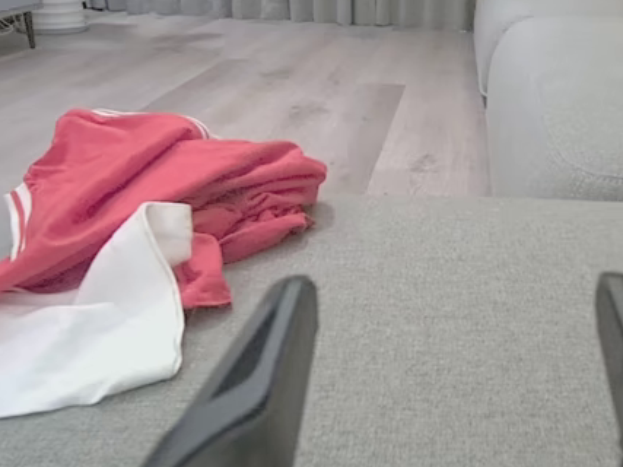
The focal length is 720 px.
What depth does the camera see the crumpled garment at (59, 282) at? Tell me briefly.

In camera coordinates, the crumpled garment at (59, 282) has a depth of 359 millimetres.

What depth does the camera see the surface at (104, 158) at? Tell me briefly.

In camera coordinates, the surface at (104, 158) has a depth of 426 millimetres.

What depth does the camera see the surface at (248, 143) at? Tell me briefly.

In camera coordinates, the surface at (248, 143) has a depth of 436 millimetres.

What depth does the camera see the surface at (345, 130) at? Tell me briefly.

In camera coordinates, the surface at (345, 130) has a depth of 1985 millimetres.

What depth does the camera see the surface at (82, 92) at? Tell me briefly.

In camera coordinates, the surface at (82, 92) has a depth of 2368 millimetres.

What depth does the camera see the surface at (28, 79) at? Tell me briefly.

In camera coordinates, the surface at (28, 79) has a depth of 2516 millimetres.

